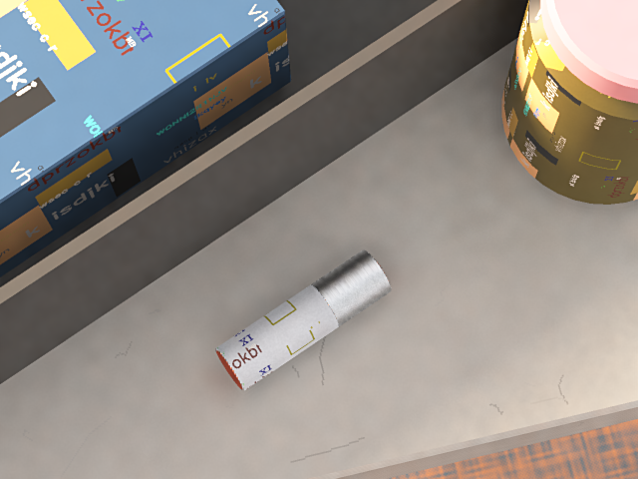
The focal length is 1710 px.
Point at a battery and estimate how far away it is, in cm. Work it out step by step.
Position in the image: (303, 319)
Opposite edges: (228, 370), (381, 268)
Size in pixels = sqrt((381 - 228)**2 + (370 - 268)**2) = 184 px
Physical size ~ 6.6 cm
Distance = focal length * physical size / size in pixels = 1710 * 6.6 / 184 = 61.3 cm
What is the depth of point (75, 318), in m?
0.61
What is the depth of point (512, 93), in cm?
61.4
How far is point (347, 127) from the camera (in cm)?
62.1
